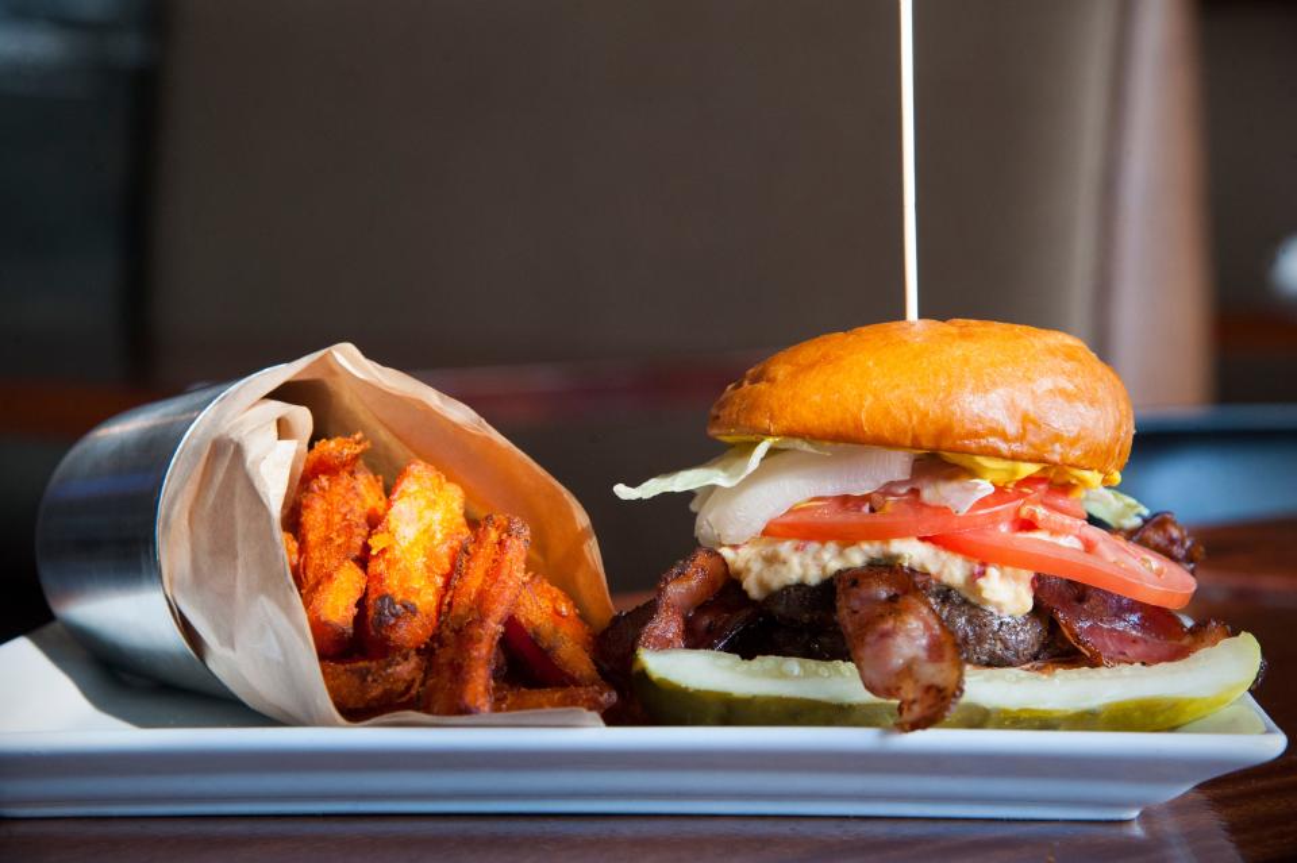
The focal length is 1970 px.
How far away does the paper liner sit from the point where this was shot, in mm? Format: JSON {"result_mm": 493}
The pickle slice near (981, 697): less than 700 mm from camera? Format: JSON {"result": true}
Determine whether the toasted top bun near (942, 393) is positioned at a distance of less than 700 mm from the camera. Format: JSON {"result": true}
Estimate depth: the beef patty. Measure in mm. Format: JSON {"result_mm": 505}
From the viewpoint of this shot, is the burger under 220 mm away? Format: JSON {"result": false}
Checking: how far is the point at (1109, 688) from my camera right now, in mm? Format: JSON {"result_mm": 464}
